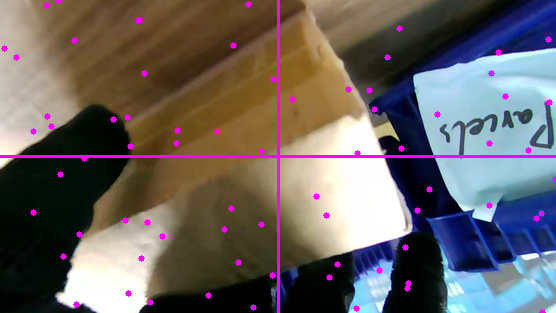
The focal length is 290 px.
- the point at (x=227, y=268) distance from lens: 9.8 centimetres
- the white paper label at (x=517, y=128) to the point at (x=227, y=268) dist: 19.3 centimetres
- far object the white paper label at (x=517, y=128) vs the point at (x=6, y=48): The white paper label at (x=517, y=128)
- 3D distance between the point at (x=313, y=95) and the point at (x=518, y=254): 19.4 centimetres
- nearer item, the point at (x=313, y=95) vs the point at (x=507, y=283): The point at (x=313, y=95)
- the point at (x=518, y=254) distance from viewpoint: 18.9 centimetres
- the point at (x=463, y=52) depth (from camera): 19.1 centimetres
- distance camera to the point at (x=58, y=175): 6.3 centimetres
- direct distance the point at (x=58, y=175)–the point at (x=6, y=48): 4.8 centimetres
